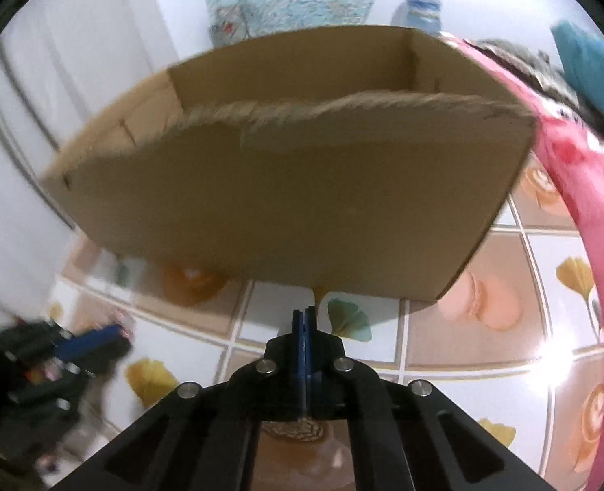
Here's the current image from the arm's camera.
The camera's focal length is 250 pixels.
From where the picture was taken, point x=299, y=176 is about 72mm away.
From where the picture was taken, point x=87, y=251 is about 212mm away.
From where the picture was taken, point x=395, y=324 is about 125mm away.
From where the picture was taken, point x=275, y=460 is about 92mm away.
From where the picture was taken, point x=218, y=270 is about 153mm away.
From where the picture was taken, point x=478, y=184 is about 57mm away.
